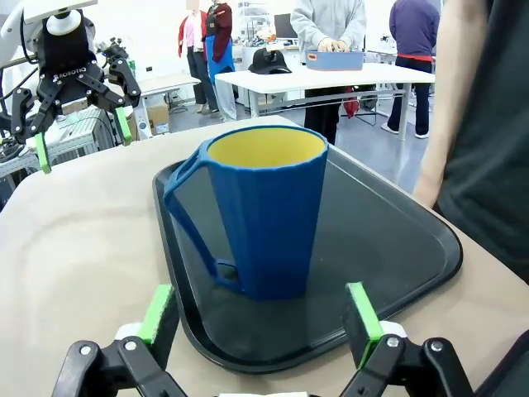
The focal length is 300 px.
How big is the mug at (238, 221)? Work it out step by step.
Actual size ≈ 12.8 cm
Edges: (227, 288), (254, 126)
Size in the image = √((254 - 227)² + (288 - 126)²) = 164 px
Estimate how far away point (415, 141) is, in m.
2.769
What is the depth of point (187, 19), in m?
3.323
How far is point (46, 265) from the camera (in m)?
0.268
